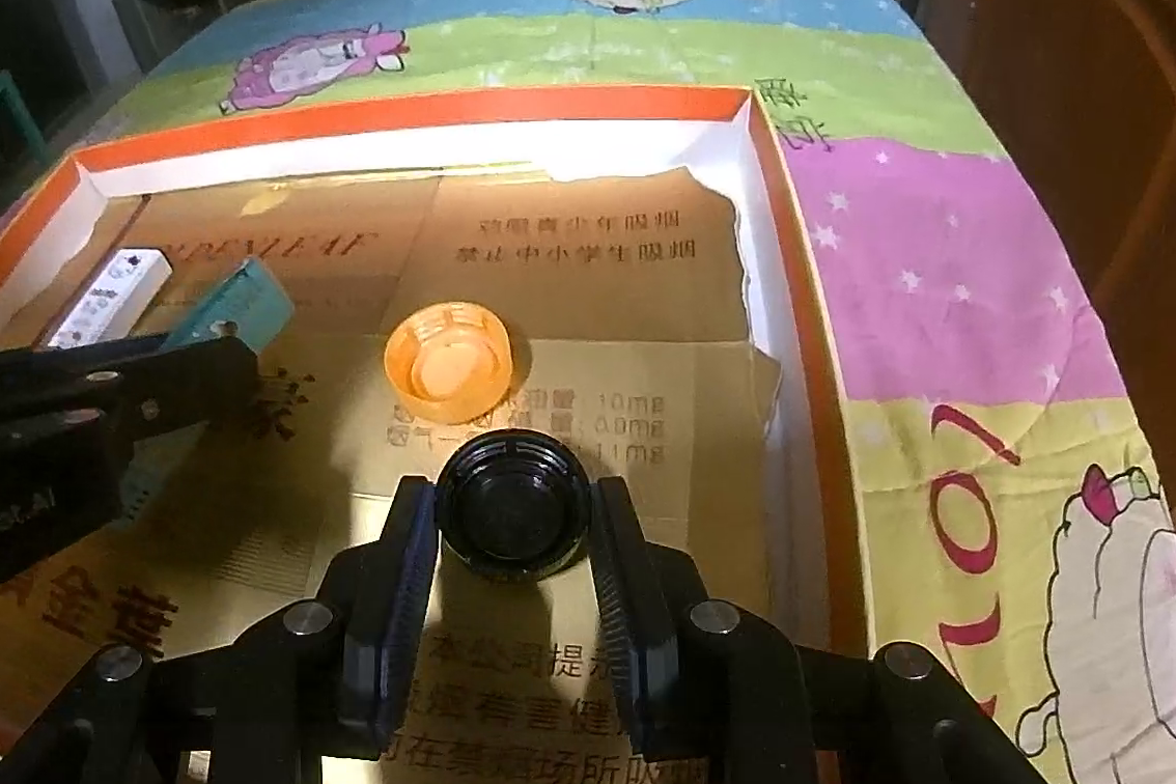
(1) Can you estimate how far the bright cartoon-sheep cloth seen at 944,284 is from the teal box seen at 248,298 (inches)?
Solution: 8.3 inches
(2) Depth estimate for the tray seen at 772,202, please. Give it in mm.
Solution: 170 millimeters
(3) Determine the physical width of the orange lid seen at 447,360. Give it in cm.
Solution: 3.2 centimeters
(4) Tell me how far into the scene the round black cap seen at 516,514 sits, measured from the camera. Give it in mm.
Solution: 117 millimeters
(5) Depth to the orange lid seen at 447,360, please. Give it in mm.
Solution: 156 millimeters
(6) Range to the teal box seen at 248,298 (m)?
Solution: 0.166 meters
